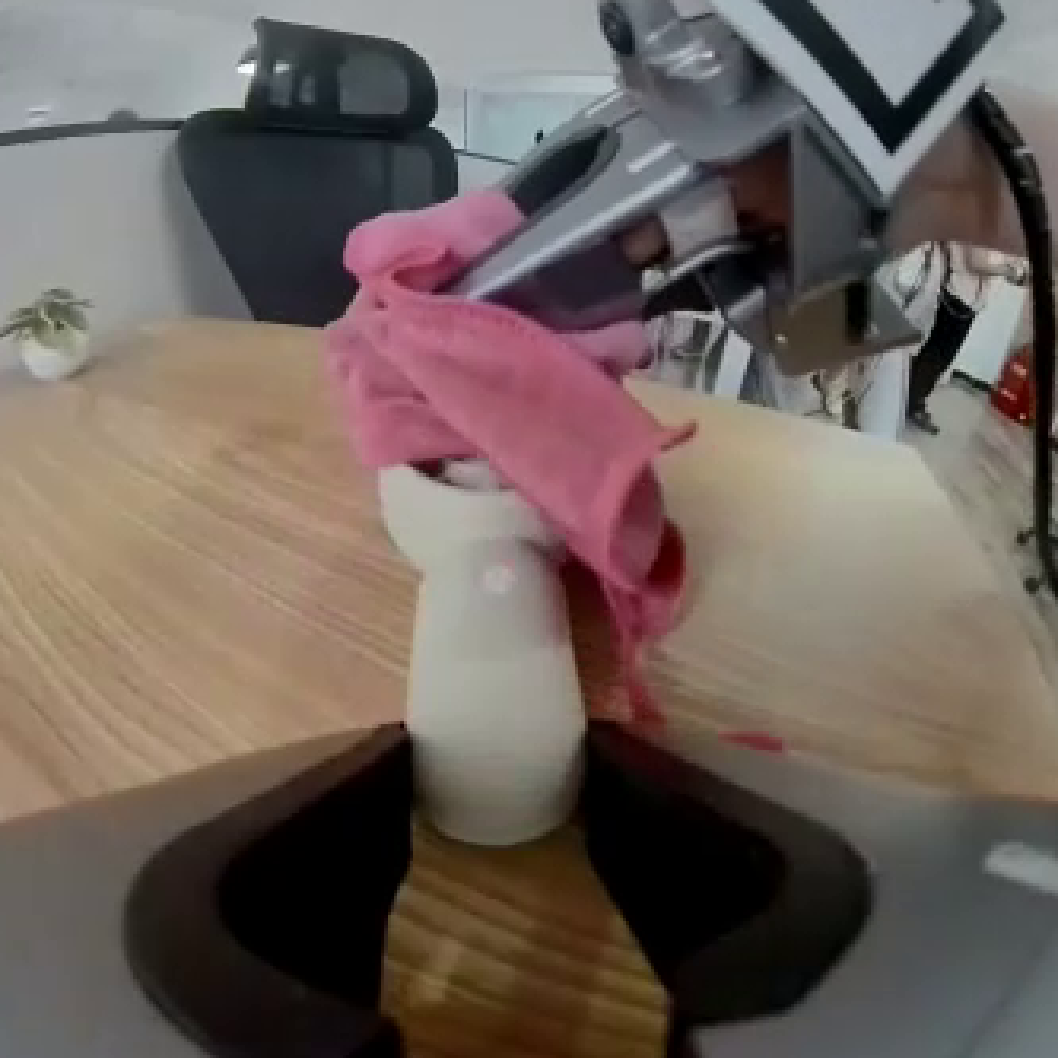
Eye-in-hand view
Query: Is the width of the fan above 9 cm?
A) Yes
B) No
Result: B
